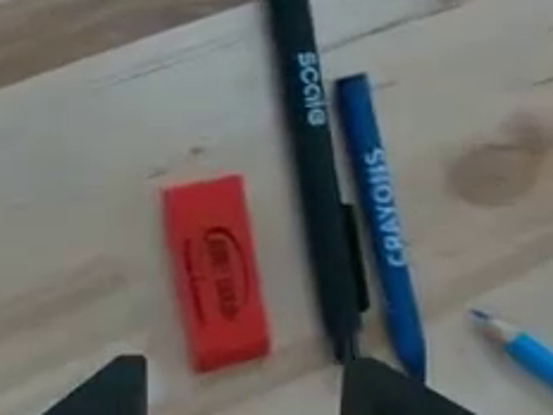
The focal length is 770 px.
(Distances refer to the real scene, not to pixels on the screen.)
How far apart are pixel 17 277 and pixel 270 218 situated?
6.6 cm

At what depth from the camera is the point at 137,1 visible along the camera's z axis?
0.612ft

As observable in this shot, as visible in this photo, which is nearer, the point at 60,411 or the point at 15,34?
the point at 60,411

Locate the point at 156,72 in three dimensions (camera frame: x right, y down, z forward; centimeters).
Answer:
(-3.0, -3.3, 18.9)

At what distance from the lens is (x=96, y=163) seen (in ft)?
0.610

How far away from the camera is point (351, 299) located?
0.206 meters

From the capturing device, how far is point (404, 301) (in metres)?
0.210

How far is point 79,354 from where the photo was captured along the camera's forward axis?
0.188m

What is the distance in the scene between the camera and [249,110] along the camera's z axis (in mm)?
197

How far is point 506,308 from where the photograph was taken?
22.6 centimetres

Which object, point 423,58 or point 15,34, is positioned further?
point 423,58

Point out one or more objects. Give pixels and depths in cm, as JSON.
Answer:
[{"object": "blue crayon", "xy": [377, 225], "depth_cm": 20.7}, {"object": "red eraser", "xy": [218, 273], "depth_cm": 19.6}, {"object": "black pen", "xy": [287, 65], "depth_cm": 19.7}]

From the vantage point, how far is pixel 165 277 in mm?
194

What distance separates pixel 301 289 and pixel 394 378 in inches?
4.20

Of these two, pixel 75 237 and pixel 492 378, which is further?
pixel 492 378

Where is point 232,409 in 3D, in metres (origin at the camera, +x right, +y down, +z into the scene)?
(-0.012, 0.053, 0.202)

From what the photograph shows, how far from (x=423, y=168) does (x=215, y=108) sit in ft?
0.195
